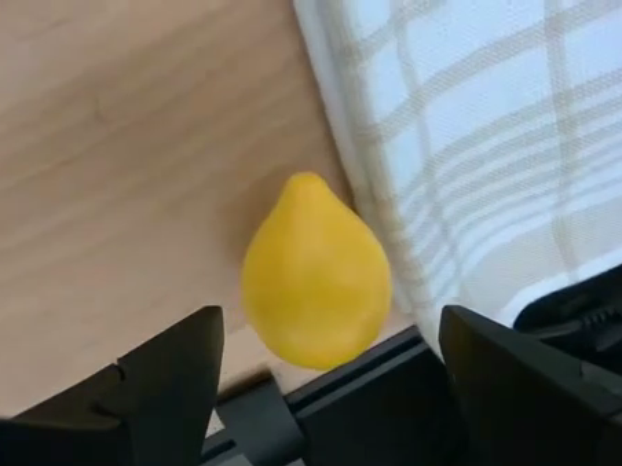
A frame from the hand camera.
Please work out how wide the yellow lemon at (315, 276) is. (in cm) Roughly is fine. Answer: Looks like 4 cm.
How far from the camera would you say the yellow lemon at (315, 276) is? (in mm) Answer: It's roughly 109 mm from the lens.
